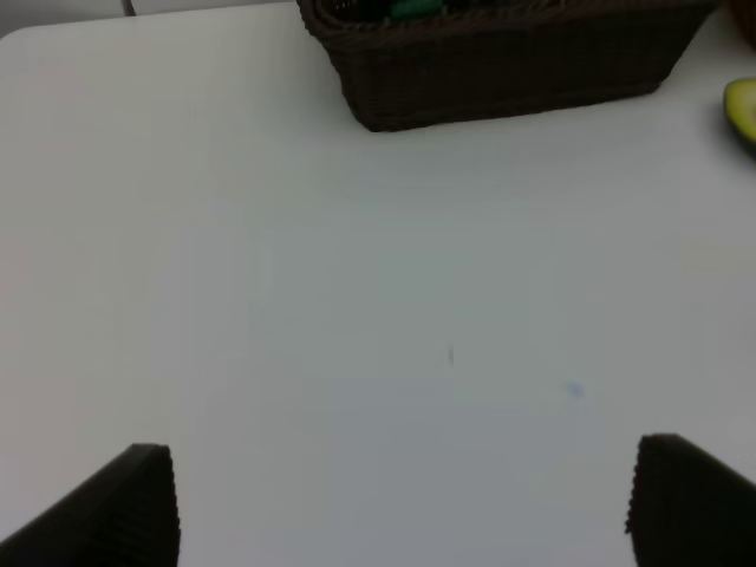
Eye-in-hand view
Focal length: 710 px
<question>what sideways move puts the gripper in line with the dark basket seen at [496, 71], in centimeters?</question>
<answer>right by 7.6 cm</answer>
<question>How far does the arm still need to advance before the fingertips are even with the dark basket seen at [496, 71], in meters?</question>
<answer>0.412 m</answer>
